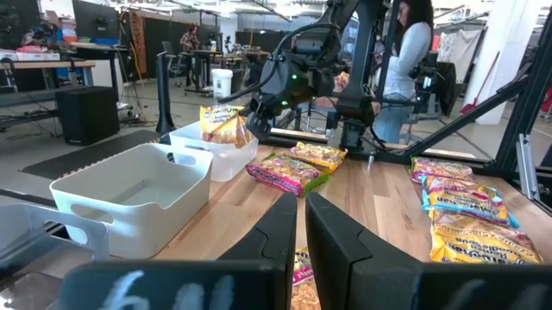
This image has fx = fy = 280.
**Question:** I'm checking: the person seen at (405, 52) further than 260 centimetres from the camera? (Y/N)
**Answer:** N

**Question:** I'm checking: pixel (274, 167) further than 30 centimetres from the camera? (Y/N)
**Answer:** Y

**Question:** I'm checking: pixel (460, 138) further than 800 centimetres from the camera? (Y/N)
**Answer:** N

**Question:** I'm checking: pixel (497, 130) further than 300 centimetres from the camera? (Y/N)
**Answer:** Y

